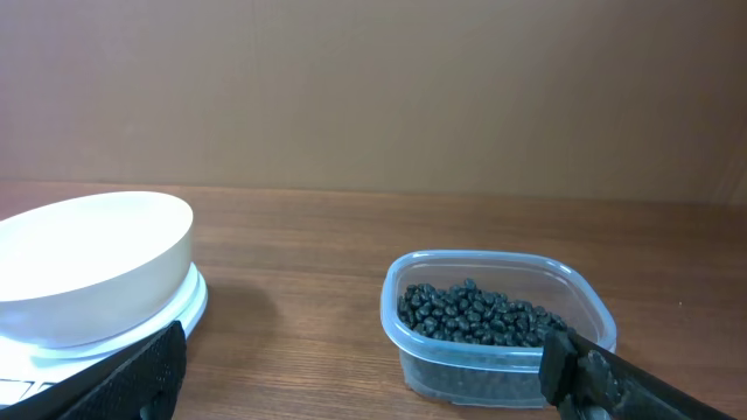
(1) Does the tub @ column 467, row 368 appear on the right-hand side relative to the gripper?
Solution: Yes
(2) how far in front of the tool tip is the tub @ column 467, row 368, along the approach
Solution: 0.103 meters
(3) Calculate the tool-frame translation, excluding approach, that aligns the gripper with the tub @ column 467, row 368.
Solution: 0.061 meters right / 0.119 meters down
